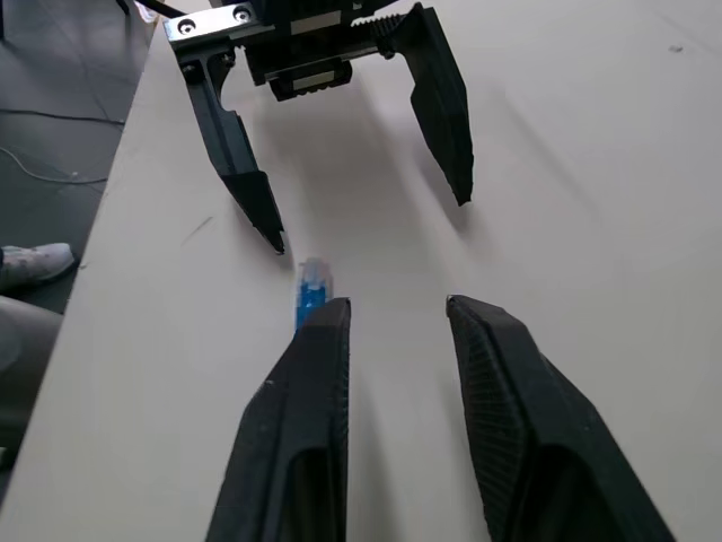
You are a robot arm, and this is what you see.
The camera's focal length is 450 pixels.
### From the camera, how far is the spot at pixel (x=99, y=282)?
~16.9 cm

### Quick check: how far is the spot at pixel (x=455, y=189) from the spot at pixel (x=358, y=258)?
~4.7 cm

### I'd like to know which is nearer the camera: the spot at pixel (x=371, y=490) or the spot at pixel (x=455, y=189).
the spot at pixel (x=371, y=490)

